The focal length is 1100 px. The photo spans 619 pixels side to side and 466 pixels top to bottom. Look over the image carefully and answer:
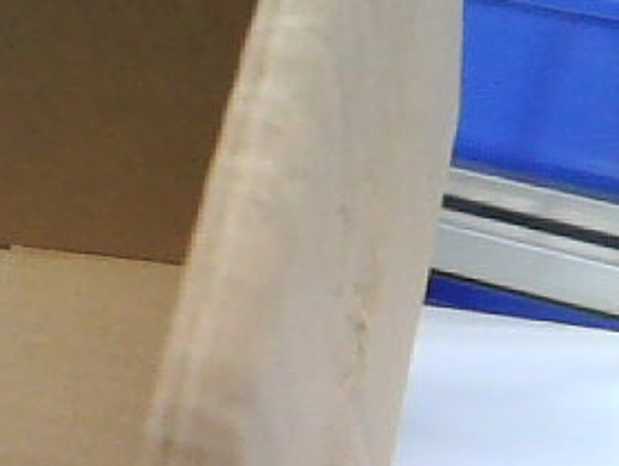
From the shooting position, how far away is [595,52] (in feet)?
2.434

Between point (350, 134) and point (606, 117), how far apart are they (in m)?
0.724

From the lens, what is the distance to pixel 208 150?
29.9cm

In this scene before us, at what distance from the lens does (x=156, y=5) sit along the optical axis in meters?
0.235

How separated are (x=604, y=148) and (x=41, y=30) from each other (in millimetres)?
640

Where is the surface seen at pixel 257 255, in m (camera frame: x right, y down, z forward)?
(-0.004, 0.002, 0.093)

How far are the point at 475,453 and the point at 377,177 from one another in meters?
0.604

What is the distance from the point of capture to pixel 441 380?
2.631ft

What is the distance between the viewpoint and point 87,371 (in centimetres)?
34.6

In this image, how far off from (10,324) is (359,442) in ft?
0.666

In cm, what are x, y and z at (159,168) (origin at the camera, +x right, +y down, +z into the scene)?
(-4.2, -1.8, 30.7)

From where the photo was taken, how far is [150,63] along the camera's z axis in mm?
260

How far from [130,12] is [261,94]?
0.149 meters

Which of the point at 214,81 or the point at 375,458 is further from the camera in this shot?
the point at 214,81

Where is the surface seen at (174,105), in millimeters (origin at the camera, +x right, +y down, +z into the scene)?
(-34, -33, 279)

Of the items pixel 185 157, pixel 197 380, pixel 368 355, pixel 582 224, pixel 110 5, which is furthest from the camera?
pixel 582 224

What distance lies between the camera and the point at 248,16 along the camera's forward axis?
23.8cm

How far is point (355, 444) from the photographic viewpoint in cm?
18.0

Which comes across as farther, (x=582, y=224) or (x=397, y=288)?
(x=582, y=224)

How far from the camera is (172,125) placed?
288 millimetres

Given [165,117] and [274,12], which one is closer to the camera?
[274,12]

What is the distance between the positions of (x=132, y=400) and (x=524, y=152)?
57.2 centimetres

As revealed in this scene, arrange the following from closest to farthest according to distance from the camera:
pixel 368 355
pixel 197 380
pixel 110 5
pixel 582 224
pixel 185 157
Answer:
pixel 197 380, pixel 368 355, pixel 110 5, pixel 185 157, pixel 582 224
